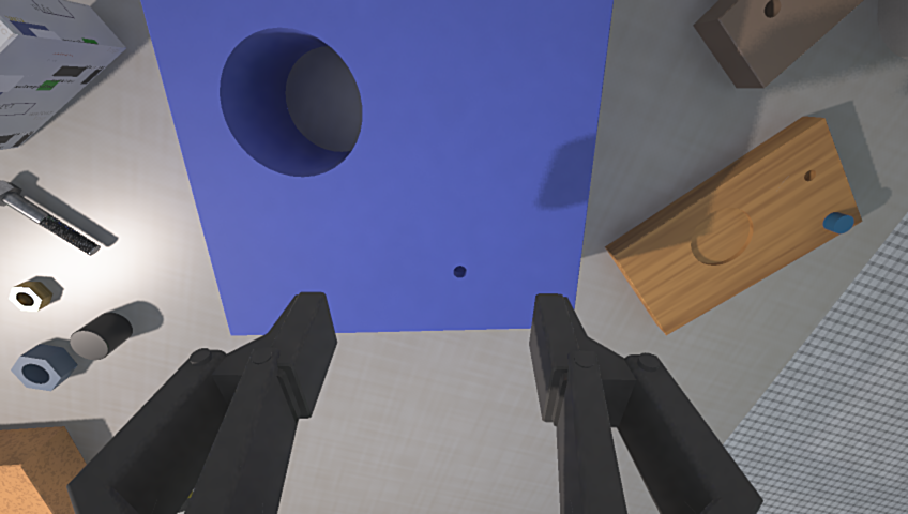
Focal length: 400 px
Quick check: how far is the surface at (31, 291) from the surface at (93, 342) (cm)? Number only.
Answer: 4.8
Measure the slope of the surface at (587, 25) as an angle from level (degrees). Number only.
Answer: 0
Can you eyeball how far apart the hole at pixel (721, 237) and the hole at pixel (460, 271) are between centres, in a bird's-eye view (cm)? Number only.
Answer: 15.6
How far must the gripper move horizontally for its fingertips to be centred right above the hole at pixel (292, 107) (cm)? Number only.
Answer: 7.9
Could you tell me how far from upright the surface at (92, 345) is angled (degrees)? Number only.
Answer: 90
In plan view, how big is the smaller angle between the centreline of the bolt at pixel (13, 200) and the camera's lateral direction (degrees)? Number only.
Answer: 43
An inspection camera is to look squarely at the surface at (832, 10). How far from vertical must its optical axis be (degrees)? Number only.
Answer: 0
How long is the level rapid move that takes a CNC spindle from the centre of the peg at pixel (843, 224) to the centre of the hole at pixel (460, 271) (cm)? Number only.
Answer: 21.9
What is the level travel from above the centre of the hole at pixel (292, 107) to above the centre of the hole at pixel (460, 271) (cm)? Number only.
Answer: 9.4
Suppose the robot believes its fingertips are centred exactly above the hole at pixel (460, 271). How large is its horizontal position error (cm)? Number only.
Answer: 1.5
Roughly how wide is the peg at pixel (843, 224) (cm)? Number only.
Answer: 1.1
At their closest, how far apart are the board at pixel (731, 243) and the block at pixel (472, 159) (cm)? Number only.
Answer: 3.9
